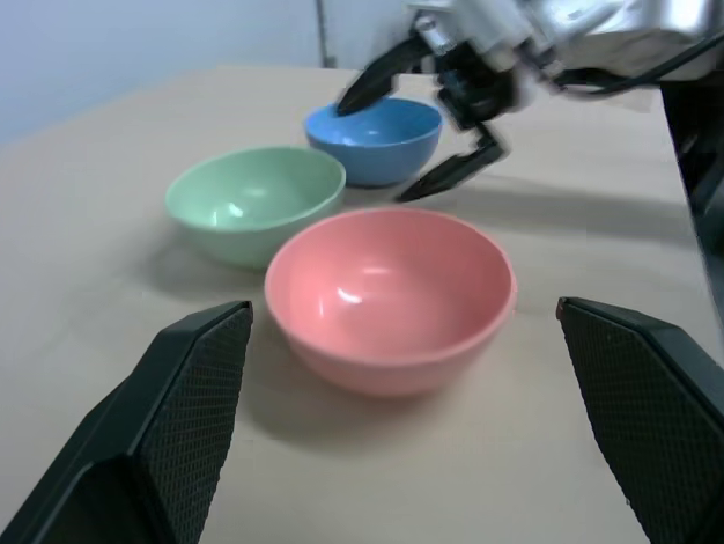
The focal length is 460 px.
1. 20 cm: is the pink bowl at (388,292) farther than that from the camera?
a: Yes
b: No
a
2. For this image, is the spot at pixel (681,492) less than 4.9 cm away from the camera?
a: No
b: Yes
a
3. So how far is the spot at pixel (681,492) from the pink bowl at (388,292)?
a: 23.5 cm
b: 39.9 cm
a
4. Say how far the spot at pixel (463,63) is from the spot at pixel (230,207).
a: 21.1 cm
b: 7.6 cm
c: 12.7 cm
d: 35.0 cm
a
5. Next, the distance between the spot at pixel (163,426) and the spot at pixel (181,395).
0.6 cm.
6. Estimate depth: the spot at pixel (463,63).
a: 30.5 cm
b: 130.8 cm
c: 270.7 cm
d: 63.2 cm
a
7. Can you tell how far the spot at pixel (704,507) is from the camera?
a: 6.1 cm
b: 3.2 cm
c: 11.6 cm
a
